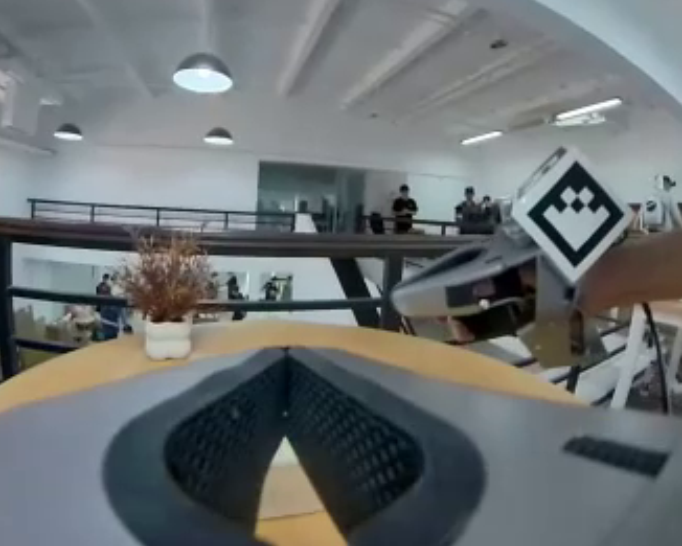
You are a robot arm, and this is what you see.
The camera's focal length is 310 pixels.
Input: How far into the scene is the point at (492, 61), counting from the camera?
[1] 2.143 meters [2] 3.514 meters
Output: [2] 3.514 meters
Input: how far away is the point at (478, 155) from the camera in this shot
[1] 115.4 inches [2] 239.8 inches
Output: [2] 239.8 inches
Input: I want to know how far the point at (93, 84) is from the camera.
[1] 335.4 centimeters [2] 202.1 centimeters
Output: [1] 335.4 centimeters
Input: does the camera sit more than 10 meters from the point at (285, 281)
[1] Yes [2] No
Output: [2] No
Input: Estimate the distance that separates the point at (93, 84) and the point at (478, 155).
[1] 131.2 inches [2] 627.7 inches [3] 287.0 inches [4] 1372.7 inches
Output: [3] 287.0 inches
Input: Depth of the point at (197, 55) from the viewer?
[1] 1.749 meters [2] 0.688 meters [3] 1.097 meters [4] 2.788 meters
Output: [1] 1.749 meters
